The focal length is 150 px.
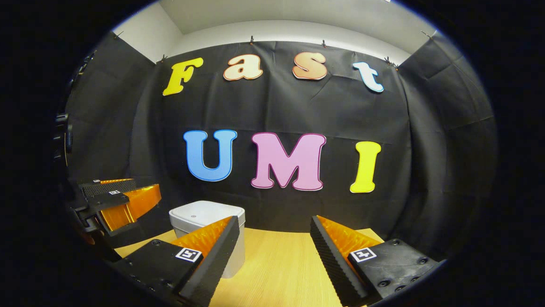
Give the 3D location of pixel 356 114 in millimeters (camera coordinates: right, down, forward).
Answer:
(487, -258, 744)

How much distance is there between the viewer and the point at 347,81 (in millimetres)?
776

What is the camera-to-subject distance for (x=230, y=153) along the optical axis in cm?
72.7

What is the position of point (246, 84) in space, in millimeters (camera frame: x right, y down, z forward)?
(-149, -449, 772)

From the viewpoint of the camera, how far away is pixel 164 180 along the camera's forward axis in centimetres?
69.1

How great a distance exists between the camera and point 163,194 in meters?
0.69

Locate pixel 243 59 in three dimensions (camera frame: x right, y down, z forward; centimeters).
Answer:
(-18.5, -70.2, 79.8)

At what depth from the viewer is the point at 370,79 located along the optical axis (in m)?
0.79

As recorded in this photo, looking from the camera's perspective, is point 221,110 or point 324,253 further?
point 221,110

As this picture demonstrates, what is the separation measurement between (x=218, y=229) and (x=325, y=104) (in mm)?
819

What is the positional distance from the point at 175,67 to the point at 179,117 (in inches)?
17.54

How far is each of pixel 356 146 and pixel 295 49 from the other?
2.807 feet

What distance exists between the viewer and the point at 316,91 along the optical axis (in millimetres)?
766

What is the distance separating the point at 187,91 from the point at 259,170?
0.67 metres

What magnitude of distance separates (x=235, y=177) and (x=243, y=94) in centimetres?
50.7

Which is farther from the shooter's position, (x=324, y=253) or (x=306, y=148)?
(x=306, y=148)

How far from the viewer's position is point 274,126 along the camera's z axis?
2.424 feet

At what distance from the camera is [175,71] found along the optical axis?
70.0cm

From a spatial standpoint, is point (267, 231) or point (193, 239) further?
point (267, 231)

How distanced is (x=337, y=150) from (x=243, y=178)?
50.5 centimetres

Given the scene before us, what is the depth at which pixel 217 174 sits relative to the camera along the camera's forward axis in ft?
2.40
